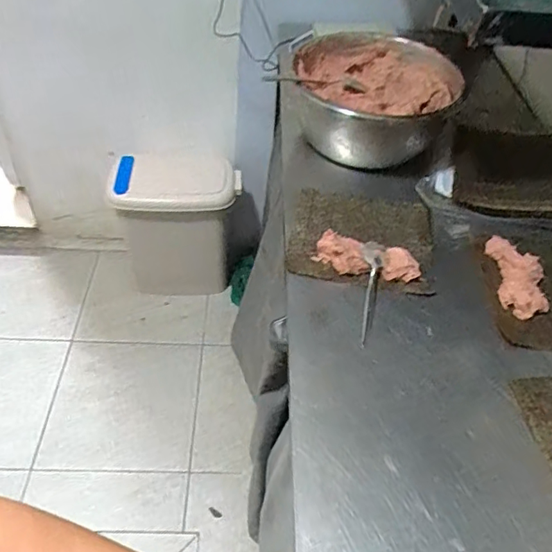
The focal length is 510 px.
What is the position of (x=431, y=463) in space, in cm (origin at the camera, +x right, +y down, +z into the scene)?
(15.7, 18.8, 51.0)

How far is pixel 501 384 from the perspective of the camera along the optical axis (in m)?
0.57

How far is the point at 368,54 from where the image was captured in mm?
889

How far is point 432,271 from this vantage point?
2.255ft

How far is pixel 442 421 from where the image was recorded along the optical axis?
1.769 feet

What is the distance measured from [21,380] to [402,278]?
51.16 inches

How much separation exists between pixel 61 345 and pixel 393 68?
4.142 ft

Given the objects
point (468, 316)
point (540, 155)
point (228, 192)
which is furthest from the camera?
point (228, 192)

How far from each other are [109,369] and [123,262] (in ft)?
1.54

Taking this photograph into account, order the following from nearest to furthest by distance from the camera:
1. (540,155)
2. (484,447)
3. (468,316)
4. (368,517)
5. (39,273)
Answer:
(368,517) < (484,447) < (468,316) < (540,155) < (39,273)

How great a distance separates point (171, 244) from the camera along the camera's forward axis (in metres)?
1.70

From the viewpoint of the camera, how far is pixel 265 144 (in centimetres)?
146.5

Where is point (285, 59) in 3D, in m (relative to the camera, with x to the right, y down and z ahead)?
(0.020, -0.476, 1.112)

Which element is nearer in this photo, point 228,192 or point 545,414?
point 545,414

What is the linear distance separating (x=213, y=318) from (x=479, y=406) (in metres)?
1.17

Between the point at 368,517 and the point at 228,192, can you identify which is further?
the point at 228,192

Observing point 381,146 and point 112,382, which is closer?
point 381,146

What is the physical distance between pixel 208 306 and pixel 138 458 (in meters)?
0.53

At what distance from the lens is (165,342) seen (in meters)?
1.60

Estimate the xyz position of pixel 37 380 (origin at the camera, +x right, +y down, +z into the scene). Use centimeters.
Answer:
(-71.2, 31.2, 151.3)

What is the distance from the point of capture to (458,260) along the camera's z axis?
0.70m

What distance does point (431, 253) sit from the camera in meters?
0.71

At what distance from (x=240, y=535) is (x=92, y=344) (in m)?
0.73
